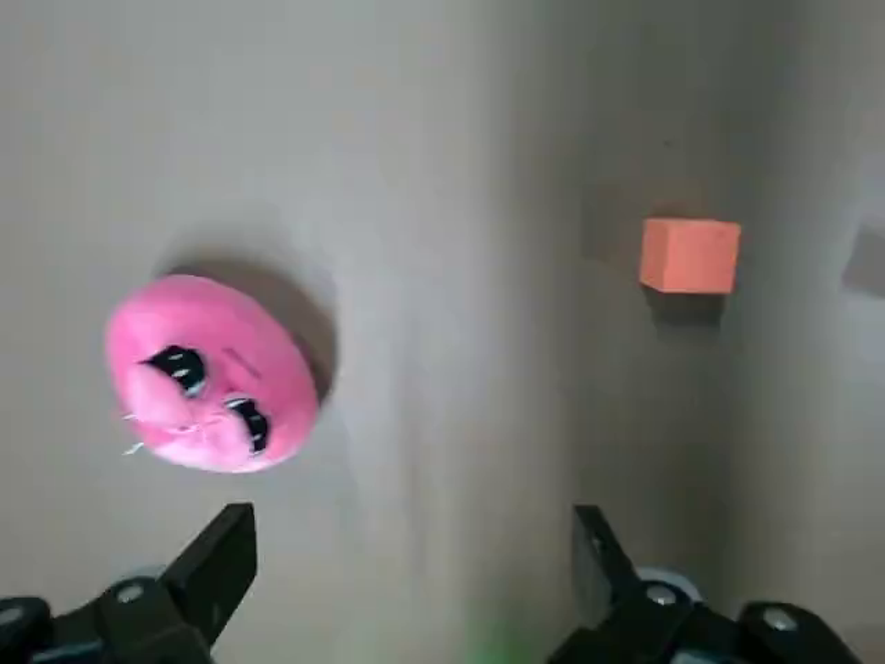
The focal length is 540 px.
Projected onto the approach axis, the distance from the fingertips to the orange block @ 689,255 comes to 32.6 cm.
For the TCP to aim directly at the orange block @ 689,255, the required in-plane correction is 21.6 cm to the right and 8.4 cm up.
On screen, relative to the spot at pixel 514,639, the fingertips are higher.
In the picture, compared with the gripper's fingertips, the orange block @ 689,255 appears higher.
